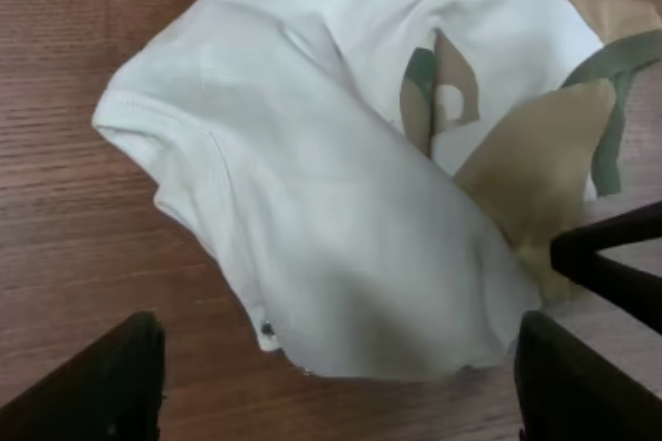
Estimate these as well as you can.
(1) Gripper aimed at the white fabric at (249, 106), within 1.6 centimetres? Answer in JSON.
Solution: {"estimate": false}
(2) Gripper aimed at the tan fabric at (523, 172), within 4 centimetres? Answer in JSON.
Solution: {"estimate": false}
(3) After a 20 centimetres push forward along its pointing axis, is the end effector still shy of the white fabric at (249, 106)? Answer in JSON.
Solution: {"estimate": false}
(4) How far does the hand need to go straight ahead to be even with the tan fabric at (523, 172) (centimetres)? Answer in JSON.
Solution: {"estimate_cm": 15.6}
